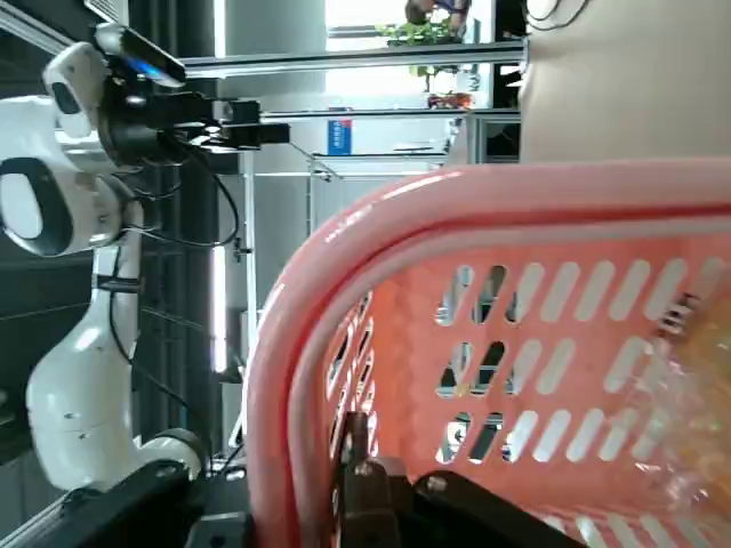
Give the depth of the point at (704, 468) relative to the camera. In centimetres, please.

22.8 centimetres

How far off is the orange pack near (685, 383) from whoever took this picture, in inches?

9.2 inches

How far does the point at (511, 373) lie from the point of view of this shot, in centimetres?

23.2 centimetres

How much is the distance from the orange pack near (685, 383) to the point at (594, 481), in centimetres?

7.1 centimetres

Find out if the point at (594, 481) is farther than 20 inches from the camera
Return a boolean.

false

